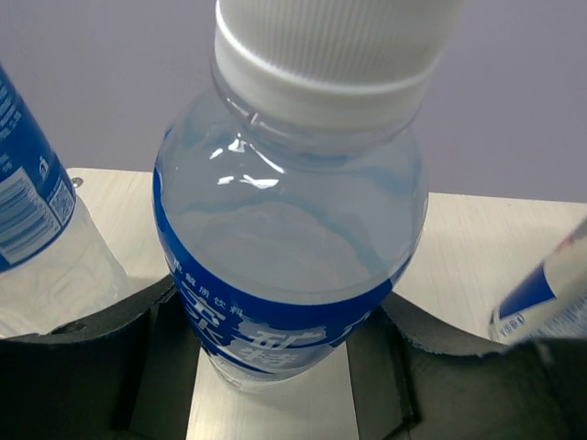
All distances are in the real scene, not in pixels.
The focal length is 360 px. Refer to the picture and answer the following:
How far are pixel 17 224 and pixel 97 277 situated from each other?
0.06 meters

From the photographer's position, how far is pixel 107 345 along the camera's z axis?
0.06 m

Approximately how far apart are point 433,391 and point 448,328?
27 millimetres

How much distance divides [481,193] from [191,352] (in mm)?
300

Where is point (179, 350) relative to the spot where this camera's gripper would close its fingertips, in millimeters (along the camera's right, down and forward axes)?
(-27, 20, -46)

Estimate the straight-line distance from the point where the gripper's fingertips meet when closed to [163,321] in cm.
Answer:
6.5

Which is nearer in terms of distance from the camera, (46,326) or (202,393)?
(46,326)

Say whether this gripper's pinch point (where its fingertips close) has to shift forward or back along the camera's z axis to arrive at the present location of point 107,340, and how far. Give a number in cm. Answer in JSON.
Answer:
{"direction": "back", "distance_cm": 8.4}

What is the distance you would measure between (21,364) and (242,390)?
0.554 ft

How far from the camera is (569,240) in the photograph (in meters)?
0.17

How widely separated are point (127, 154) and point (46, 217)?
0.20m

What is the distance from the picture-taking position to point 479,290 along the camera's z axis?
0.25 meters

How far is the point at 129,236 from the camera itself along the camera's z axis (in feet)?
0.87

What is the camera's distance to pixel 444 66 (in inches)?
9.71

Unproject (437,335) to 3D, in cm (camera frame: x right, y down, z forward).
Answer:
(2.9, 2.3, 7.2)

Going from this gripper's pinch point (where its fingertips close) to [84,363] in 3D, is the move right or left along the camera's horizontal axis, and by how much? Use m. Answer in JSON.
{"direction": "left", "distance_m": 0.027}

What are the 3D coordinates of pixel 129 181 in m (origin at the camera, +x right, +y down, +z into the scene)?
(-0.139, -0.035, 0.305)

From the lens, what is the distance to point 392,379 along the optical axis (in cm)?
7.5

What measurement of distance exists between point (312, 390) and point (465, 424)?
0.538 ft

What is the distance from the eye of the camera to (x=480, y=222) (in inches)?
11.35

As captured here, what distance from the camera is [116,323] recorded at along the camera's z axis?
79mm

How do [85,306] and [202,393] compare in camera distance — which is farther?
[202,393]

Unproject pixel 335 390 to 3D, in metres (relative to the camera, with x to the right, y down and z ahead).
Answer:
(0.024, 0.095, 0.201)

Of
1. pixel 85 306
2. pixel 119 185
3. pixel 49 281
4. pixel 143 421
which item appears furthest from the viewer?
pixel 119 185

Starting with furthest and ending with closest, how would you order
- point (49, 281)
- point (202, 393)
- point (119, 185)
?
point (119, 185)
point (202, 393)
point (49, 281)

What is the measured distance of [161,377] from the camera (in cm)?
9.0

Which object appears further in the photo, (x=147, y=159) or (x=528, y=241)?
(x=147, y=159)
